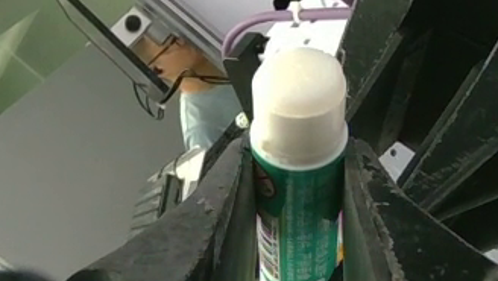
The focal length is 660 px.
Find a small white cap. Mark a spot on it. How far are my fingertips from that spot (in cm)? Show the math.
Where the fingertips would meet: at (300, 149), depth ≈ 14.9 cm
Small white cap: at (299, 82), depth ≈ 11.8 cm
Forward = object depth - fingertip depth = 11.8 - 14.9 = -3.1 cm
Right of the fingertips ≈ 0.0 cm
Down from the fingertips ≈ -1.6 cm
Distance = √(forward² + right² + down²) = √((-3.1)² + 0.0² + (-1.6)²) = 3.5 cm
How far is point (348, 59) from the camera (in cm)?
18.2
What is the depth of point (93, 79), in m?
2.63
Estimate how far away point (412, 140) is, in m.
0.21
